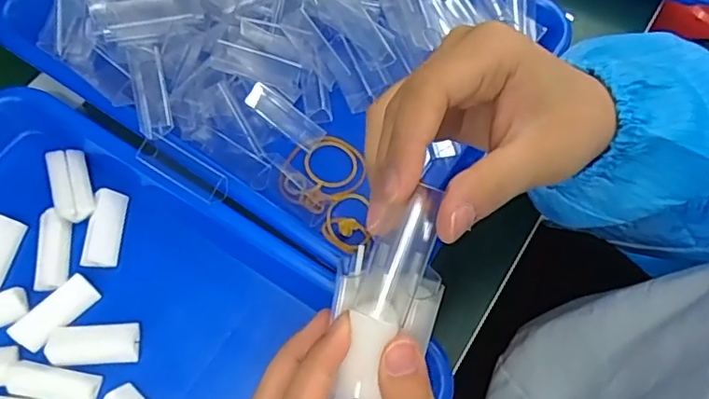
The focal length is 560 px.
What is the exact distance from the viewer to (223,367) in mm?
320

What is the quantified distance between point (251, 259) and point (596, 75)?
0.701 feet

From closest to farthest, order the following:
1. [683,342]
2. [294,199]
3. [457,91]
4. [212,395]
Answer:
[457,91]
[683,342]
[212,395]
[294,199]

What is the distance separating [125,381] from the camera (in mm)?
311

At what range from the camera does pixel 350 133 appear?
378 millimetres

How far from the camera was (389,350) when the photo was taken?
208mm

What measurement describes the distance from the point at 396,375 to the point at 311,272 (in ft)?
0.393

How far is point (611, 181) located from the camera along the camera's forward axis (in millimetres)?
264

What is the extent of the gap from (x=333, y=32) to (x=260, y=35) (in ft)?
0.156

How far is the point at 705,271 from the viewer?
0.285m

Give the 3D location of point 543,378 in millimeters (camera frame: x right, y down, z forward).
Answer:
(125, 119, 373)

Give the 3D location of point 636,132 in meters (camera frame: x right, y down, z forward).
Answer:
(0.122, -0.029, 0.244)

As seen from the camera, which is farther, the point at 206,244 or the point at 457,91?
the point at 206,244

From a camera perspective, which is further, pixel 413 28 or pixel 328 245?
pixel 413 28

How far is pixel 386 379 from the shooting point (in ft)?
0.685

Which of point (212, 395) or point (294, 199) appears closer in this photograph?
point (212, 395)

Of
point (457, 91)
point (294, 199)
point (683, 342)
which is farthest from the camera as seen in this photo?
point (294, 199)

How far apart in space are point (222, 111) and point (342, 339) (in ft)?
0.672

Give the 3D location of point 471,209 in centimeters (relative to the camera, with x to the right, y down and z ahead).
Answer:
(4.2, 0.4, 20.3)

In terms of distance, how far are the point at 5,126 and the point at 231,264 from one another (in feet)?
0.554

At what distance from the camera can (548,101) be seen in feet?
0.728

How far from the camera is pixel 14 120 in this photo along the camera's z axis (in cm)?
35.5

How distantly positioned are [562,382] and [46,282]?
320 mm
